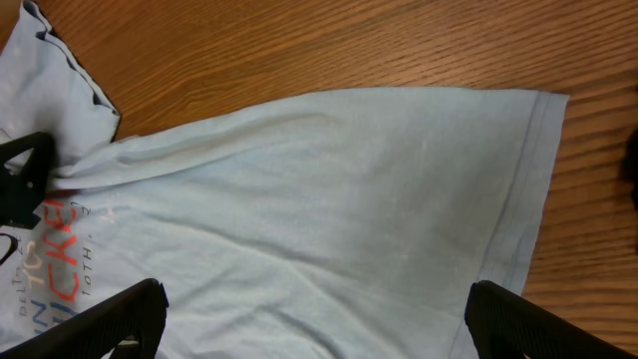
You're trying to reach the hem. Move left or right? right
Lateral offset, tool tip to the shirt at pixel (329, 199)? A rough figure will do. right by 1 cm
How far must the end effector move forward until its tips are level with the hem? A rough figure will do. about 12 cm
How far forward until the jaws are level with the shirt? A rough figure will do. about 16 cm
